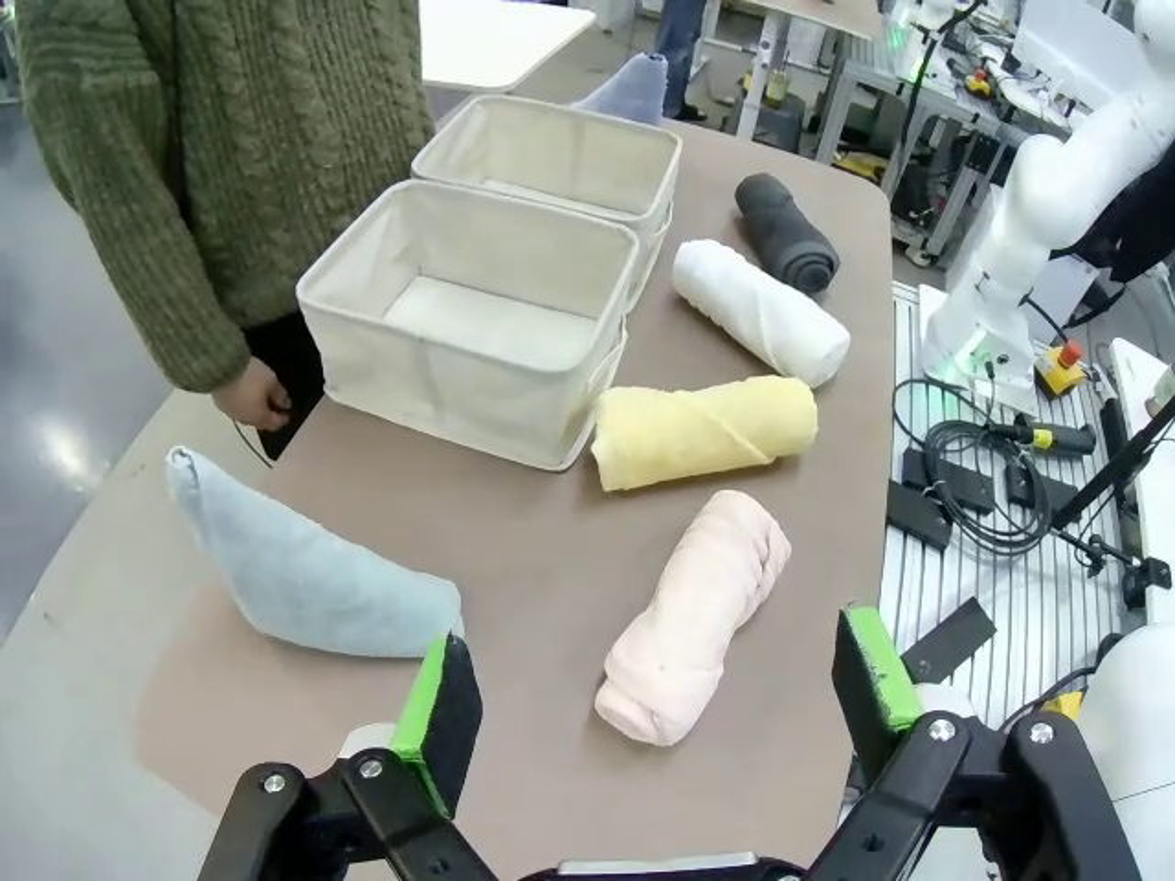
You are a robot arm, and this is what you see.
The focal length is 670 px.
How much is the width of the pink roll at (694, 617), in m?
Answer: For the pink roll at (694, 617), the width is 0.069 metres.
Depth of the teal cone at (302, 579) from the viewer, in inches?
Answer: In camera coordinates, the teal cone at (302, 579) has a depth of 17.0 inches.
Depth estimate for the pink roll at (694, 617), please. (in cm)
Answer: The distance from the camera to the pink roll at (694, 617) is 47.8 centimetres.
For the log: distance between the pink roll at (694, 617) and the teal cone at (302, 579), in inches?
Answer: In the real scene, the pink roll at (694, 617) and the teal cone at (302, 579) are separated by 11.3 inches, point to point.
